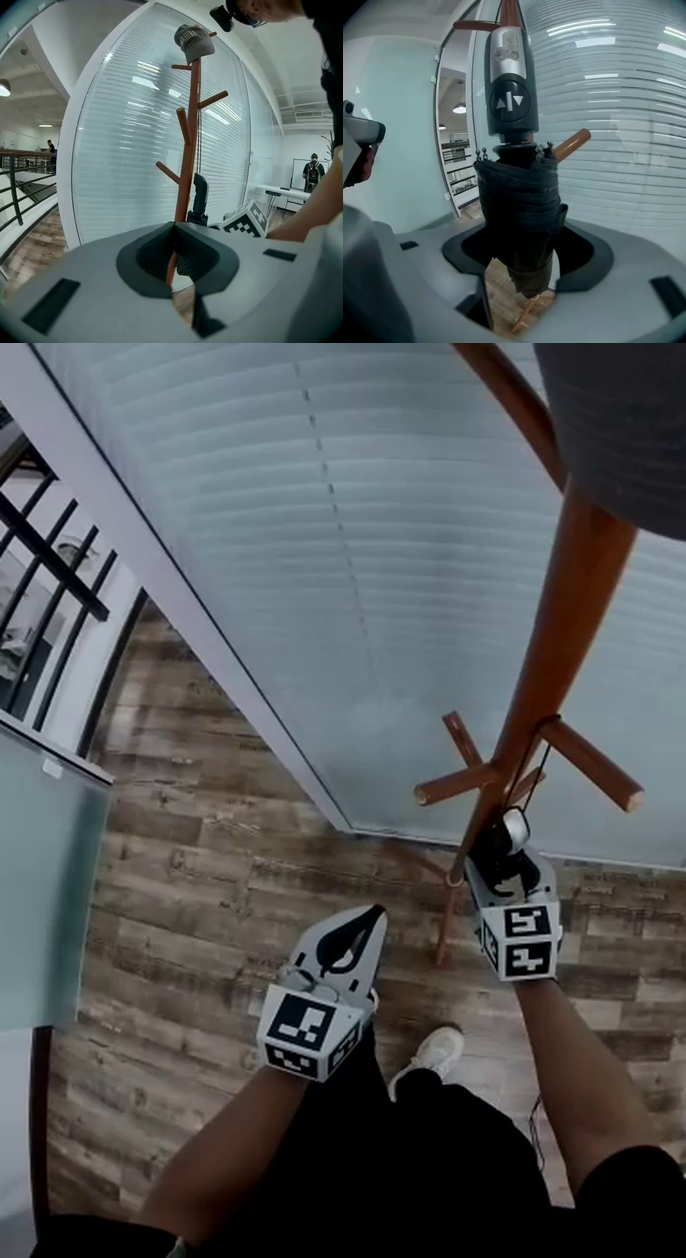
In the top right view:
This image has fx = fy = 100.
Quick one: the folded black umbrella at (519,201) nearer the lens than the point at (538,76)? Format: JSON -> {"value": true}
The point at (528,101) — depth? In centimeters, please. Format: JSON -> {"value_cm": 7.4}
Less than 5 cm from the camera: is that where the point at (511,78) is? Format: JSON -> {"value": false}
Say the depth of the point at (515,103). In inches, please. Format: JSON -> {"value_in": 2.9}
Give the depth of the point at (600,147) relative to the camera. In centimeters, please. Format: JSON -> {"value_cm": 16.8}
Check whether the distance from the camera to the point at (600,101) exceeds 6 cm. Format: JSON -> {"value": true}
